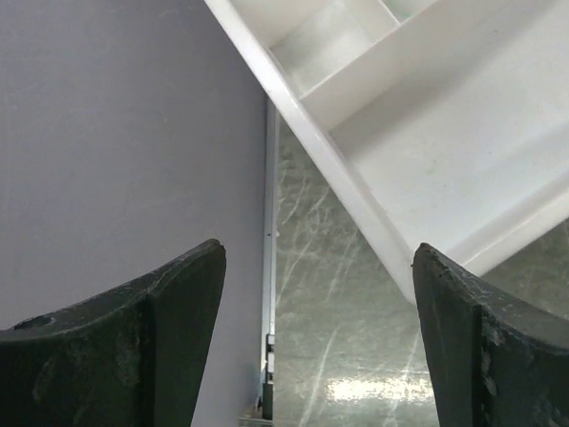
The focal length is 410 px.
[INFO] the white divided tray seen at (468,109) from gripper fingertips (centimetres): 11.9
